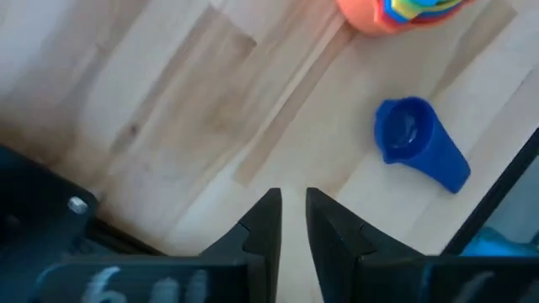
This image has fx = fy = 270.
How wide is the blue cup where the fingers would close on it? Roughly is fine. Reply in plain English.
About 53mm across.
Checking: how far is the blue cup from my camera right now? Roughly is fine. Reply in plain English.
Its depth is about 234mm.
